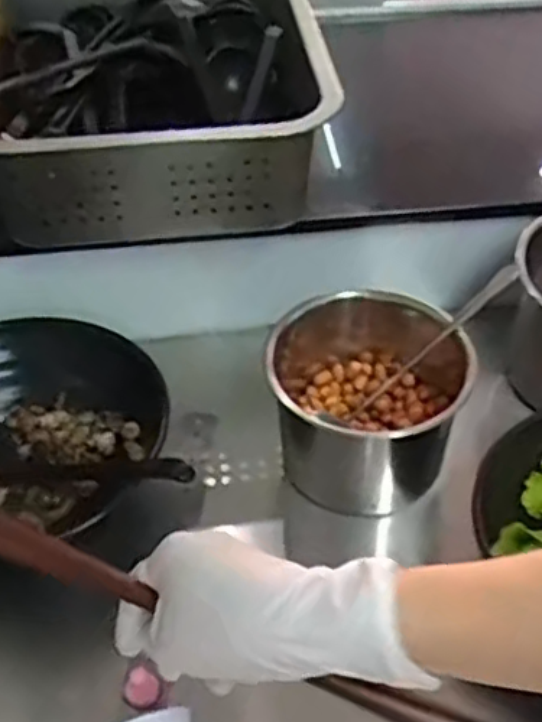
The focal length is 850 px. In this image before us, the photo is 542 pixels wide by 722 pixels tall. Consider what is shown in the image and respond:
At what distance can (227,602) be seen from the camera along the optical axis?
363 millimetres

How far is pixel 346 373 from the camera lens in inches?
24.53

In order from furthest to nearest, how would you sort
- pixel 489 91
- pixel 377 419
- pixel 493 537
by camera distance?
1. pixel 489 91
2. pixel 377 419
3. pixel 493 537

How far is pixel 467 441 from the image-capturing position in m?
0.660

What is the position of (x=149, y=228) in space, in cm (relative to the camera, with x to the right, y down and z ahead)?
(-8.4, -9.2, 60.3)

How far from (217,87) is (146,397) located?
0.275 metres

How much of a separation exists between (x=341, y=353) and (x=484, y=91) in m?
0.674

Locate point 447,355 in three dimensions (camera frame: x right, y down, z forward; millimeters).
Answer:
(128, -4, 609)

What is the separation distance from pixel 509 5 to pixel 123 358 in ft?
2.122

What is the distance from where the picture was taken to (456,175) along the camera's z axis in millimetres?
1356

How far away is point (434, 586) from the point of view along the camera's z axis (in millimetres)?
336

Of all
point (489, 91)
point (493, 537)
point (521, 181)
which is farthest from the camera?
point (521, 181)

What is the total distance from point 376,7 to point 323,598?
71.4cm

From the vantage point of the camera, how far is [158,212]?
589mm

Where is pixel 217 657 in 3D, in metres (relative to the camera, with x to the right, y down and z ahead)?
(-0.023, 0.128, 0.364)

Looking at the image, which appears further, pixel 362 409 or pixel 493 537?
pixel 362 409

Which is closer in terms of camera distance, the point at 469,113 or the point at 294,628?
the point at 294,628

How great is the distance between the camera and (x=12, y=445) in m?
0.597

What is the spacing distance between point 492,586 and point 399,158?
1.115m

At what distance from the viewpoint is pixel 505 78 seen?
3.675 feet

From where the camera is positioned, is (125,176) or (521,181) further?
(521,181)

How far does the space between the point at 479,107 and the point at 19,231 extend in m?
0.801

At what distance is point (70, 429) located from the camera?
60.0cm
